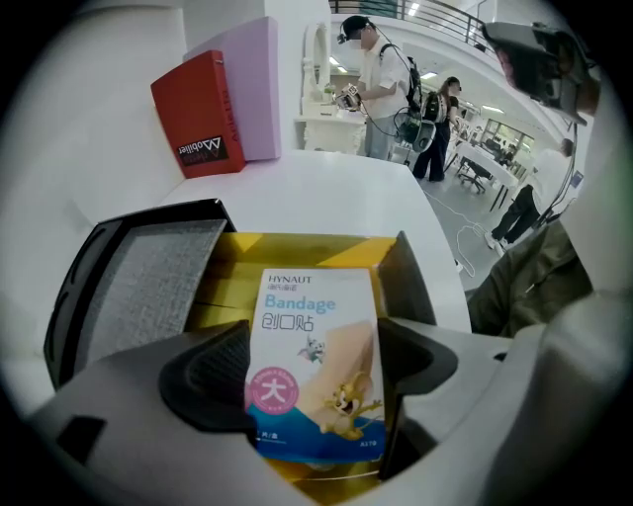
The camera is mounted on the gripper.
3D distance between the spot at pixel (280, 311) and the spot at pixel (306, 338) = 0.023 metres
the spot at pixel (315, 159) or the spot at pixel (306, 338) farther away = The spot at pixel (315, 159)
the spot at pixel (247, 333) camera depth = 0.078 metres
